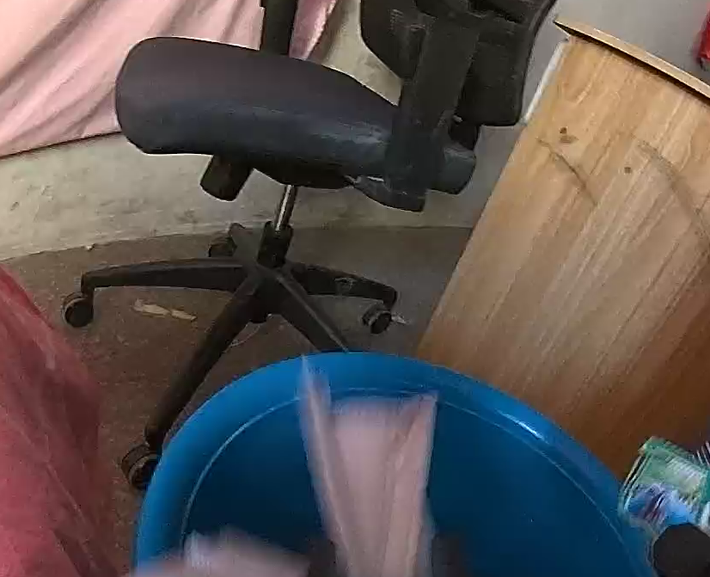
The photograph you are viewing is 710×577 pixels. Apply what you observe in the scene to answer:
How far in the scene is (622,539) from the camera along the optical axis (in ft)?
0.793

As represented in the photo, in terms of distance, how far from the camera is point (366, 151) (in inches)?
21.14

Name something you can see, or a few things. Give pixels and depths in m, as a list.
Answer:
- black office chair [308,95]: 0.602 m
- blue plastic tub [548,525]: 0.277 m
- wooden desk panel [626,242]: 0.522 m

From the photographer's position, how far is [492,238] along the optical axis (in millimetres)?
661

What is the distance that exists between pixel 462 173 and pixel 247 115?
274 mm

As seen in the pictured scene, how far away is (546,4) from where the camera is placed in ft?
1.676

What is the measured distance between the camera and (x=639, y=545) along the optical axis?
233 mm

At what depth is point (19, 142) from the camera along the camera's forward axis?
2.763 ft

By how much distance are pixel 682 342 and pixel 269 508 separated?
0.456 m

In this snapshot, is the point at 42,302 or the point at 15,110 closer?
the point at 15,110

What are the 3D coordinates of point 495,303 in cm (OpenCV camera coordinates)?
(18.0, 1.5, 66.6)

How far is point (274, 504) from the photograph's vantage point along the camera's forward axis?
0.248 meters

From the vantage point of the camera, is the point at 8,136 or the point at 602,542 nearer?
the point at 602,542

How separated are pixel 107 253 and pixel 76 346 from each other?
12.58 inches

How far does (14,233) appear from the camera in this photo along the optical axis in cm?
96.8

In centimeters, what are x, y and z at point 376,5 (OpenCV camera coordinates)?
(3.0, -50.9, 84.0)

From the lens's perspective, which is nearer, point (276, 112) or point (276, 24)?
point (276, 112)

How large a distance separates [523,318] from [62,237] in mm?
967
